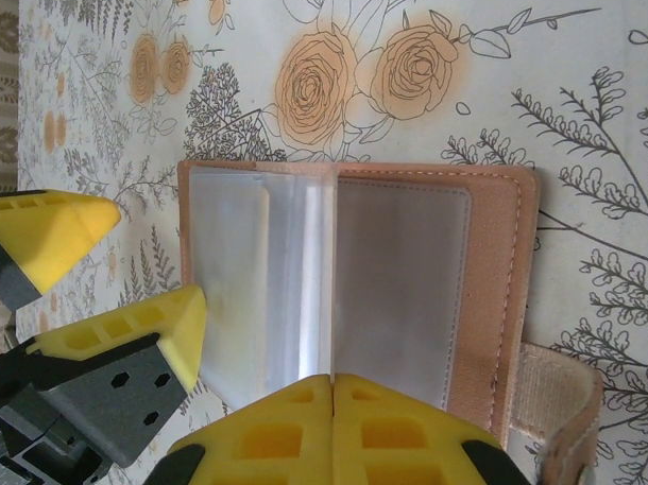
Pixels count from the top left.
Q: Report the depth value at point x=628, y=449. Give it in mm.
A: about 85 millimeters
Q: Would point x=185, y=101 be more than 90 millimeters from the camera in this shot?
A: yes
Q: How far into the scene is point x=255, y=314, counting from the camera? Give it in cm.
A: about 15.7 centimeters
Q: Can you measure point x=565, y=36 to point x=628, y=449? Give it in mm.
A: about 89 millimeters
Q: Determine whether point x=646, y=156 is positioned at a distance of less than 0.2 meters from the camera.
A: yes
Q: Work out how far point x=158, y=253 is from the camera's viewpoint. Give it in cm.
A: about 23.6 centimeters
